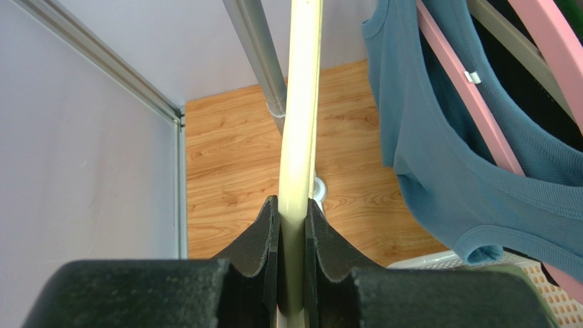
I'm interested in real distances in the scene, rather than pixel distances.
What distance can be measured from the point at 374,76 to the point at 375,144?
20.5 cm

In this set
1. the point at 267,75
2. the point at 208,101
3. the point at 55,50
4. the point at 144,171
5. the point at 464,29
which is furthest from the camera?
the point at 208,101

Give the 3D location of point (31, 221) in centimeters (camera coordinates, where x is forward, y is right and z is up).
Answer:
(38.5, -34.8, -7.1)

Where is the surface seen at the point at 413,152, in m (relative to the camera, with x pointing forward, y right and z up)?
(0.398, 0.159, 0.019)

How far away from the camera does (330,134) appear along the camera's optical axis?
2.122 feet

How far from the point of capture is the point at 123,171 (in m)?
0.564

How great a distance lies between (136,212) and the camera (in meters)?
0.576

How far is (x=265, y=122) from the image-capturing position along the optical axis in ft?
2.254

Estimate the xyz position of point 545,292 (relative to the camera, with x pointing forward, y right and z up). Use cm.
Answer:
(47.8, 40.9, -20.5)

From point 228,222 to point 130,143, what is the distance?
0.843ft

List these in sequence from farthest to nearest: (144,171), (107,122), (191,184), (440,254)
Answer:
(191,184) > (144,171) > (107,122) > (440,254)

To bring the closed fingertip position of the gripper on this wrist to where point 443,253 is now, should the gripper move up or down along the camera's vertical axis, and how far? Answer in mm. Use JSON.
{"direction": "down", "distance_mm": 108}

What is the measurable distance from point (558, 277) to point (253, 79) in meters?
0.646

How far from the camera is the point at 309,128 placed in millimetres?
118

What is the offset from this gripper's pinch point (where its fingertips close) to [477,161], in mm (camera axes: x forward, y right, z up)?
(102, 156, 24)

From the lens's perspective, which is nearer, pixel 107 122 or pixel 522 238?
pixel 522 238

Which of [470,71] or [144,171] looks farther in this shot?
[144,171]

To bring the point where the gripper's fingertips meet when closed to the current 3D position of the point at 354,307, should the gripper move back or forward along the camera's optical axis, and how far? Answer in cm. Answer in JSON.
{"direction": "back", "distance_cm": 11.7}

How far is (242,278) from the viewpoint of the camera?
3.2cm

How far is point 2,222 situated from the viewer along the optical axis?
1.158ft

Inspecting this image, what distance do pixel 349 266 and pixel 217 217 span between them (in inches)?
25.02

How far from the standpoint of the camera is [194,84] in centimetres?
69.1

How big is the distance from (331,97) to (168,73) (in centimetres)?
36.5

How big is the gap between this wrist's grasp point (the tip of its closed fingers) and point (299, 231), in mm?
53

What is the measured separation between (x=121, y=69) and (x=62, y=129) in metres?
0.189

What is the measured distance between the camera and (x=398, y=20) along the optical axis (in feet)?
1.030

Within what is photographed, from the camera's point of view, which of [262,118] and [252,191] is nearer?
[252,191]
